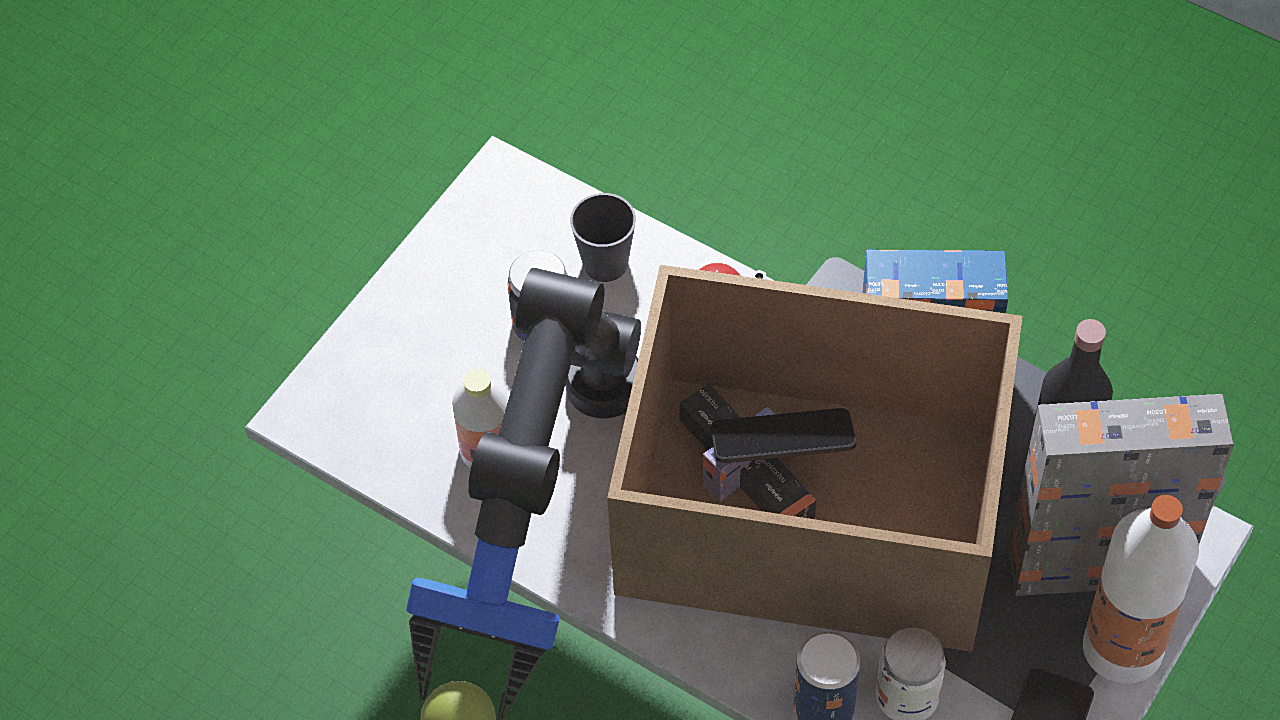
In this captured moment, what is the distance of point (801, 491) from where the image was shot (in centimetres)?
279.2

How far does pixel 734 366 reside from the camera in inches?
113.08

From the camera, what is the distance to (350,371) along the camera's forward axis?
2946 millimetres

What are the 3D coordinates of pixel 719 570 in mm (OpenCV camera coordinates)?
(86, 226, 2678)

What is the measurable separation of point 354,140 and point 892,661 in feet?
5.626

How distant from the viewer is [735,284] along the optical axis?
273.1 centimetres

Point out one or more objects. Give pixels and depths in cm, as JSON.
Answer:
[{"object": "can", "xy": [826, 678], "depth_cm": 258.3}, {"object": "cup", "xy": [603, 234], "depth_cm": 301.7}]

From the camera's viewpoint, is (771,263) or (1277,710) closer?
(1277,710)

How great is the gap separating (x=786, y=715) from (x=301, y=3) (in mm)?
1916

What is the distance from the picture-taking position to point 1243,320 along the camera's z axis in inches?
149.04

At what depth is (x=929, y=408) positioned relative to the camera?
2.869 m

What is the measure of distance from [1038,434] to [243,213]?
1.761 metres

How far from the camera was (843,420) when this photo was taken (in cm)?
278.4

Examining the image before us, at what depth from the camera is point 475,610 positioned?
254.3 cm

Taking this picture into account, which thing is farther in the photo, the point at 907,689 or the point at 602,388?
the point at 602,388

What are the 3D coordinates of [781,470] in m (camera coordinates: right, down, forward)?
(0.160, 0.125, 2.807)

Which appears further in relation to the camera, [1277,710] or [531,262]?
[1277,710]

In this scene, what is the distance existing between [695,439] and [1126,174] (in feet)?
4.369
